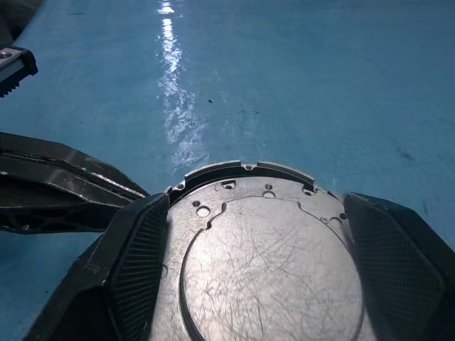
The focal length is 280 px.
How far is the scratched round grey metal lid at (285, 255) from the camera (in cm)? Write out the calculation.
Actual span ~ 5.9 cm
Edges: (165, 255), (351, 256)
Span in the image = sqrt((351 - 165)**2 + (256 - 255)**2) = 186 px
Depth = focal length * actual span / span in the image = 280 * 5.9 / 186 = 8.9 cm
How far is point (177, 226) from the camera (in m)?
0.099
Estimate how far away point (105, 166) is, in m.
0.105
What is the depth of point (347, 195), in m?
0.103
